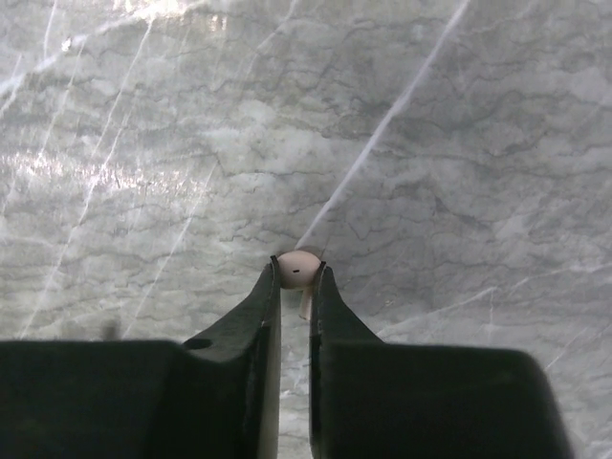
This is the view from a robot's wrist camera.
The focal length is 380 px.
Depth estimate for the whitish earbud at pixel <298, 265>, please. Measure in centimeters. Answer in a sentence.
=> It's about 14.3 cm away.
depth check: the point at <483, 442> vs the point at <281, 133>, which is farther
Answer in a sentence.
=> The point at <281, 133> is further away.
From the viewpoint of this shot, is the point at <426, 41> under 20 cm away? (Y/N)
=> Y.
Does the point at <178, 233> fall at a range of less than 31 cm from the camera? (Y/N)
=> Y.
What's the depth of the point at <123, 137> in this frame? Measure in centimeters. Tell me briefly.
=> Close to 12.7 cm.
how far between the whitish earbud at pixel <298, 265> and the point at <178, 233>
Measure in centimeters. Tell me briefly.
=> roughly 4.7 cm
